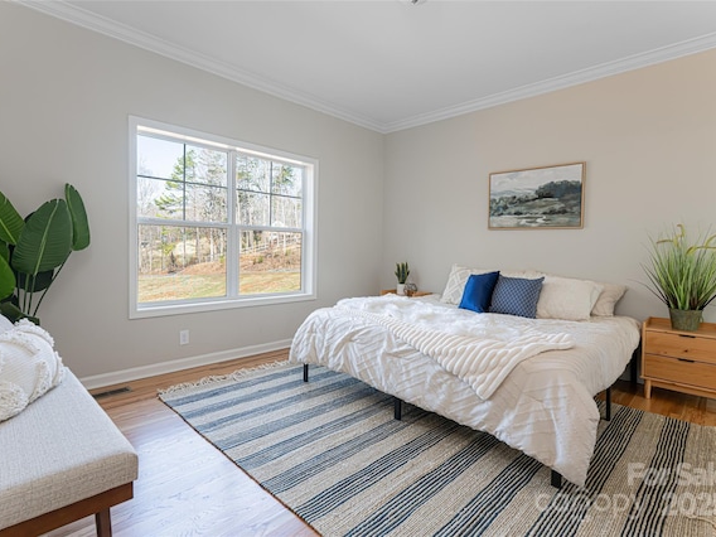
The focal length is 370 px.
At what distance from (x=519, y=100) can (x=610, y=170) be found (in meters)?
1.13

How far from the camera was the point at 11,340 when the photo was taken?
59.9 inches

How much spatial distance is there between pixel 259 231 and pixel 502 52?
2.72 metres

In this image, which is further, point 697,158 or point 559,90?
point 559,90

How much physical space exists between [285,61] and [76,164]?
1851 millimetres

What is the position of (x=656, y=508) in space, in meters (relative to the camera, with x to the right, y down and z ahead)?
(1.27, 1.03, 1.62)

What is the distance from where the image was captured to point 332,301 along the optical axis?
177 inches

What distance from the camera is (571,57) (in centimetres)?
311

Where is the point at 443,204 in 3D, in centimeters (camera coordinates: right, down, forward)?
(100, -75, 442)

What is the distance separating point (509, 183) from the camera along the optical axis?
384 cm

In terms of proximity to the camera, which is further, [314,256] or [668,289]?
[314,256]

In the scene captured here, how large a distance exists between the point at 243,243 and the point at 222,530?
270cm

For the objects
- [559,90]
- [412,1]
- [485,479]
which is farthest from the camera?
[559,90]

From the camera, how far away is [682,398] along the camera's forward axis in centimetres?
281

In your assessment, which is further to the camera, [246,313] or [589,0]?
[246,313]

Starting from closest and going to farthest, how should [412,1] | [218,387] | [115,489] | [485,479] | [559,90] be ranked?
1. [115,489]
2. [485,479]
3. [412,1]
4. [218,387]
5. [559,90]

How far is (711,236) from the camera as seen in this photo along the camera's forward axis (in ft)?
9.37

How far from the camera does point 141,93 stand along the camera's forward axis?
2945mm

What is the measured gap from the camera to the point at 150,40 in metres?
2.92

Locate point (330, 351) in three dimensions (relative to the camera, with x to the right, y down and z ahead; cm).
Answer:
(-20, 60, 270)

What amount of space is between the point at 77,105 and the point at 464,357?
313 centimetres

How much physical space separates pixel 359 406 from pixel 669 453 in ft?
5.79

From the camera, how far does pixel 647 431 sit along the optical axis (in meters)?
2.30
